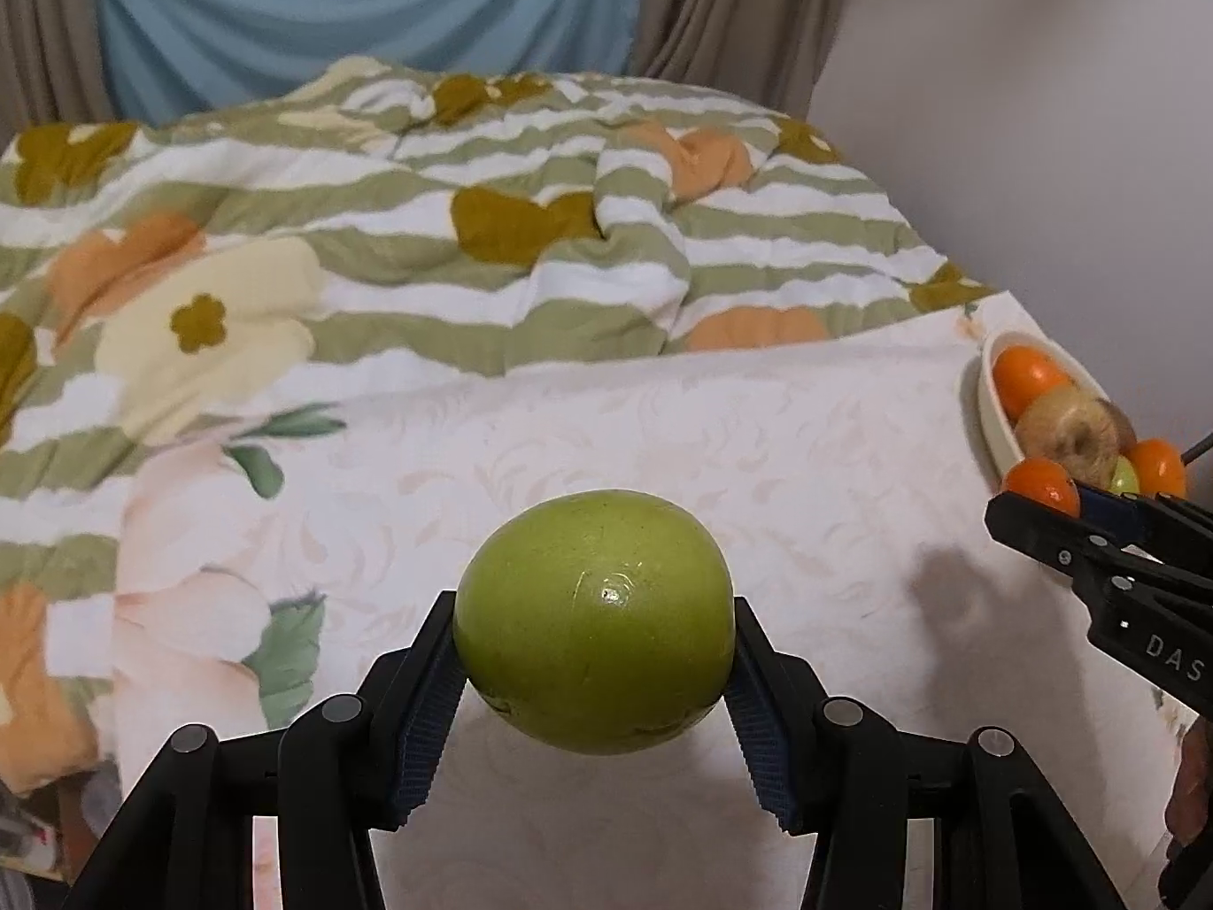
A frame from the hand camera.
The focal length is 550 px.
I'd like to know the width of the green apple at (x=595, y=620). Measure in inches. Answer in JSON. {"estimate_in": 2.0}
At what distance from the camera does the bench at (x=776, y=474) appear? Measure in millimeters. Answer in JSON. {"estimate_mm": 243}
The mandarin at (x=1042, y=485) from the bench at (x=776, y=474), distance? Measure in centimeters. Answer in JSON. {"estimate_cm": 12.3}
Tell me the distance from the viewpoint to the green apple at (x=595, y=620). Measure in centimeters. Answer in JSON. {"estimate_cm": 8.2}
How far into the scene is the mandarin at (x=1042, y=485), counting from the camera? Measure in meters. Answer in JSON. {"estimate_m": 0.149}
